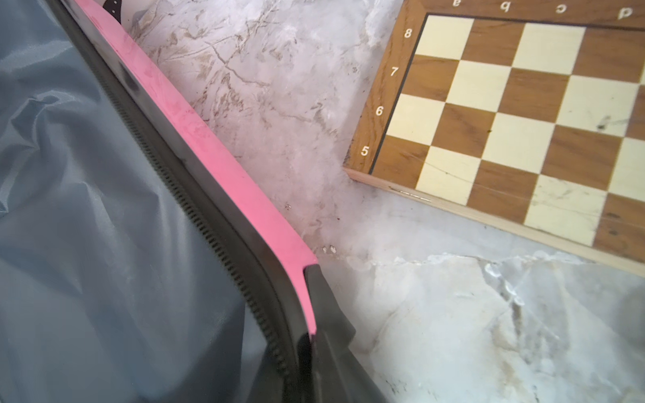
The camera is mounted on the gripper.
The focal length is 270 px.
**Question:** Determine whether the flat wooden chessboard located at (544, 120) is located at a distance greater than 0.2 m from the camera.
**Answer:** no

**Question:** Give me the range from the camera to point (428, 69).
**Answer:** roughly 0.166 m

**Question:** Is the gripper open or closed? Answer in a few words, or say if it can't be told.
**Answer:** Can't tell from this view

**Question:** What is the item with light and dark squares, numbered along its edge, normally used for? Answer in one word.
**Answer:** Chess

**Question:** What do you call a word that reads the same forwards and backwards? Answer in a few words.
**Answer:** A palindrome

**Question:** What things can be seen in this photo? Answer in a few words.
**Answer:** Wooden board, marbled surface, zipped grey item with pink trim

